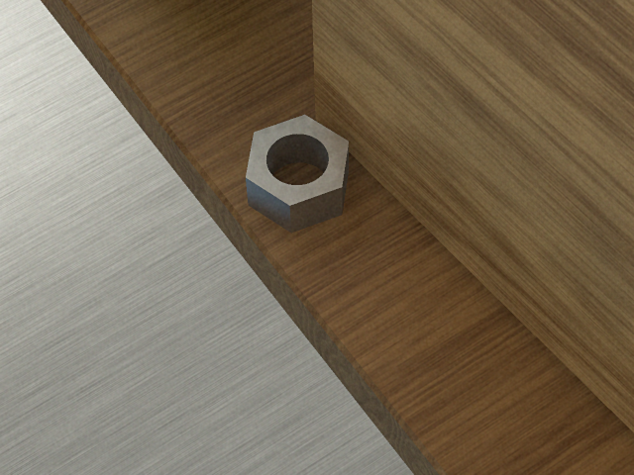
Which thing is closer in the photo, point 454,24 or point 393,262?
point 454,24

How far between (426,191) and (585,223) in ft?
0.342

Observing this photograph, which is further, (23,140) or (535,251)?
(23,140)

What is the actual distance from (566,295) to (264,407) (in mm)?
825

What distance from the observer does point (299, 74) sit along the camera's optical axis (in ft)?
2.417

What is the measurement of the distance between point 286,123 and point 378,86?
0.197ft

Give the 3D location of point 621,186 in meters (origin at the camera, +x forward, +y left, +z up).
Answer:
(0.545, -0.096, 0.016)

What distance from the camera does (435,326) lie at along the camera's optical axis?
2.200 feet

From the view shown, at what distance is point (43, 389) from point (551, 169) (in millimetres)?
928

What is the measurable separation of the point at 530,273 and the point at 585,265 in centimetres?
4.2

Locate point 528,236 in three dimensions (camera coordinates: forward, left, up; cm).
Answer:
(61.9, -7.6, 0.1)

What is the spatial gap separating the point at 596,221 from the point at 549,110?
0.141 ft

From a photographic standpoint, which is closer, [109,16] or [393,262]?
[393,262]

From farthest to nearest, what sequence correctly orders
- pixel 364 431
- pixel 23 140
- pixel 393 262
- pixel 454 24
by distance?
pixel 23 140 > pixel 364 431 > pixel 393 262 > pixel 454 24

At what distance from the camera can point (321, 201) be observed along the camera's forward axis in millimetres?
684

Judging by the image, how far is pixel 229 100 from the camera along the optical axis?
0.730m

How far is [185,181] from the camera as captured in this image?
2.423 ft

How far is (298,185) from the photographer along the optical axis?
682 millimetres

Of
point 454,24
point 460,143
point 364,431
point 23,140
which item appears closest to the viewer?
point 454,24

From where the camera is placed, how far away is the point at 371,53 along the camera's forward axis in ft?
2.097

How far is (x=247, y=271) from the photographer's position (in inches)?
58.95

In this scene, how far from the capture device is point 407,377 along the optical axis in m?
0.659

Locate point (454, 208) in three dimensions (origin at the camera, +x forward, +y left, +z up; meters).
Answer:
(0.658, -0.052, 0.011)
